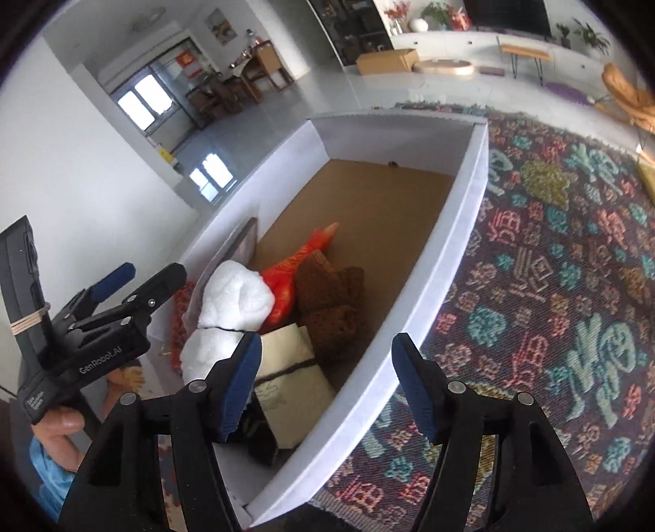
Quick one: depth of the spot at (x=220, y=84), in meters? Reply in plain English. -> Roughly 3.01 m from the viewpoint.
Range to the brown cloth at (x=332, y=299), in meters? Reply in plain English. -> 0.24 m, roughly.
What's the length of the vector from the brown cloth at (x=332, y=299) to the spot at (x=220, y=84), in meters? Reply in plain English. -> Approximately 4.45 m.
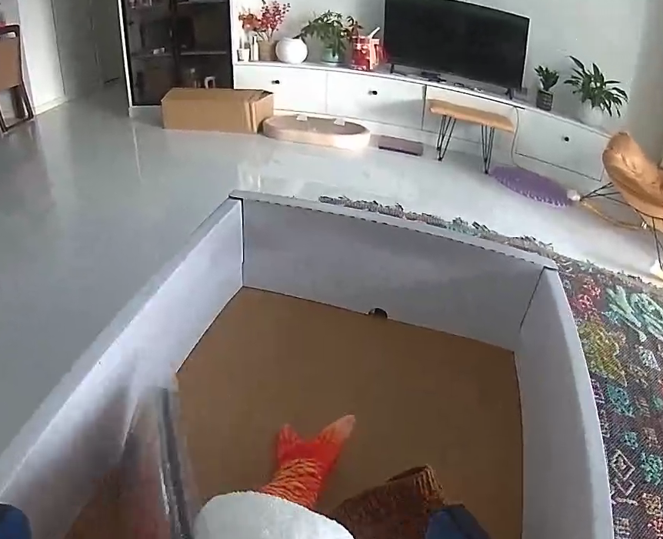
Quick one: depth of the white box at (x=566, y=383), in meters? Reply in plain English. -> Roughly 0.28 m from the viewpoint.
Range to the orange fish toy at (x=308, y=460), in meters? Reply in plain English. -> 0.29 m, roughly.
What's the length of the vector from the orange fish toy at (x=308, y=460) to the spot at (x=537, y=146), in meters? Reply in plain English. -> Approximately 2.83 m.
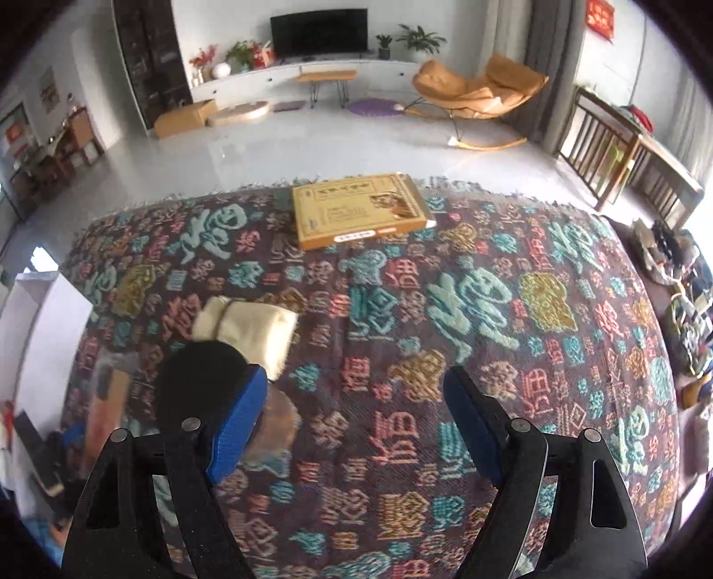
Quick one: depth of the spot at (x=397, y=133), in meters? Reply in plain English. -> Roughly 1.66 m from the viewpoint.
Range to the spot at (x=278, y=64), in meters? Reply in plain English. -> 1.82 m, roughly.
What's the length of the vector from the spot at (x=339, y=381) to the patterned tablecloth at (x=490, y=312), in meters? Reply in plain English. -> Approximately 0.19 m.
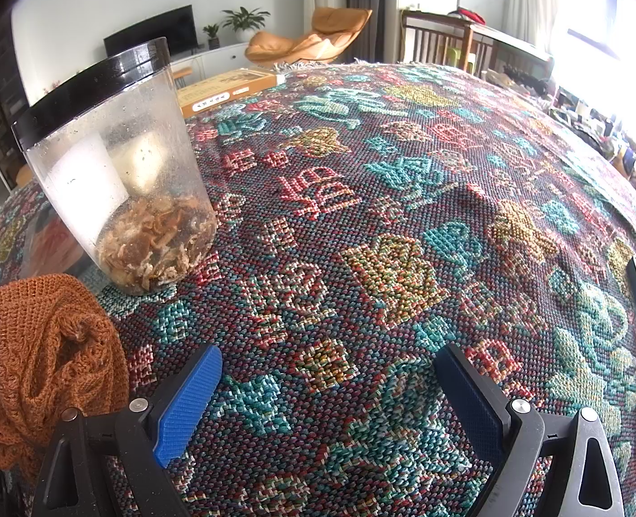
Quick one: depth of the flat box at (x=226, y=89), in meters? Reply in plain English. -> Roughly 0.32 m from the viewpoint.
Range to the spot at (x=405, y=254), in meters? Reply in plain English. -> 0.15 m, roughly.
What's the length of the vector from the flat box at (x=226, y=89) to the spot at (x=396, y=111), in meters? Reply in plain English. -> Approximately 0.23 m.
